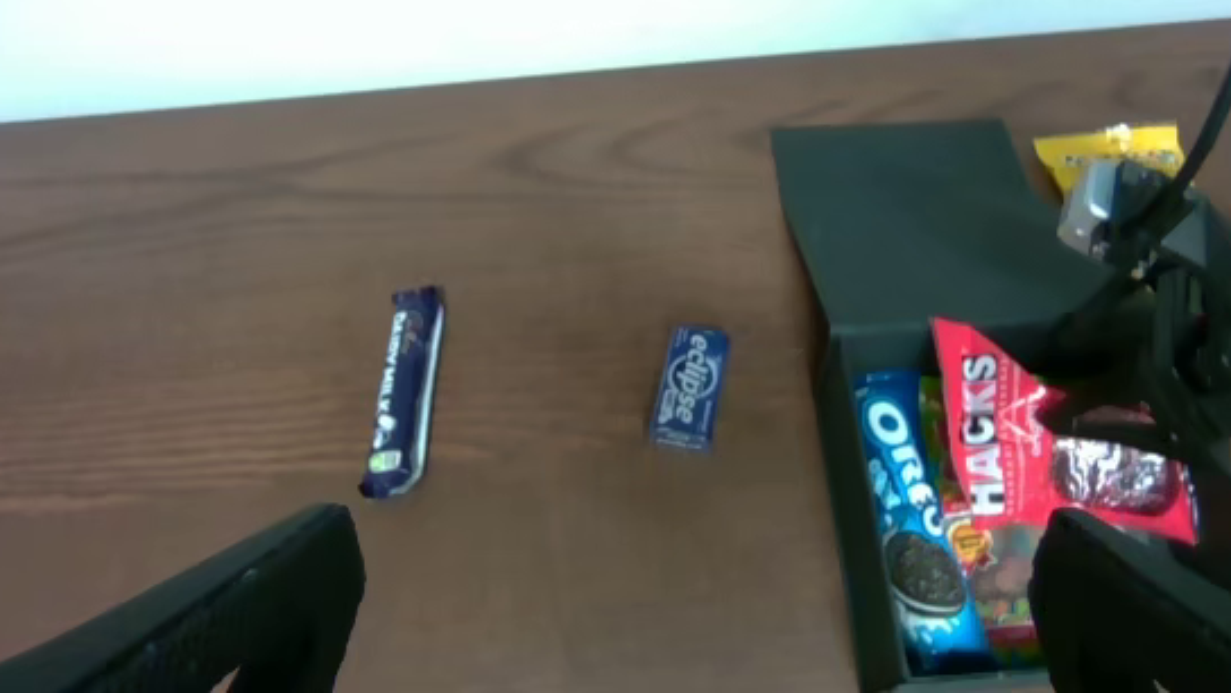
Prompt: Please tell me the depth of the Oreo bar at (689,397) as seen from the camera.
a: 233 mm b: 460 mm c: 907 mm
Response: b: 460 mm

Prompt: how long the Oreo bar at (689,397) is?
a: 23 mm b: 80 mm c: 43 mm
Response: b: 80 mm

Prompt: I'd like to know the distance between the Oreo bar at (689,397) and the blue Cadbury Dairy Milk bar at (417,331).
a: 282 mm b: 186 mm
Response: b: 186 mm

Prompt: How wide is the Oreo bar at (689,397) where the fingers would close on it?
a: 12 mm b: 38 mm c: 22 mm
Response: b: 38 mm

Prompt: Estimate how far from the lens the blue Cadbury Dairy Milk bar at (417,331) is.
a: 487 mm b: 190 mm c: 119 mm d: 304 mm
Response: a: 487 mm

